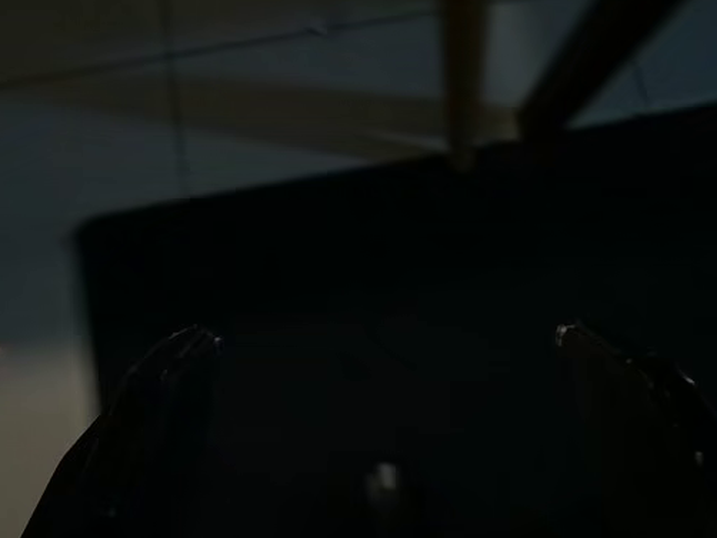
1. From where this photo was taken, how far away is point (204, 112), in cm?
75.1 cm
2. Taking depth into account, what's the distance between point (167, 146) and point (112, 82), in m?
0.129 m
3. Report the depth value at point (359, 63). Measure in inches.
30.1 in
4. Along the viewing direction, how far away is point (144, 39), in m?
0.777 m
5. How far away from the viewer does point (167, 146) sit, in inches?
29.1 in
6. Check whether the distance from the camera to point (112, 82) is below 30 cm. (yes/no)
no
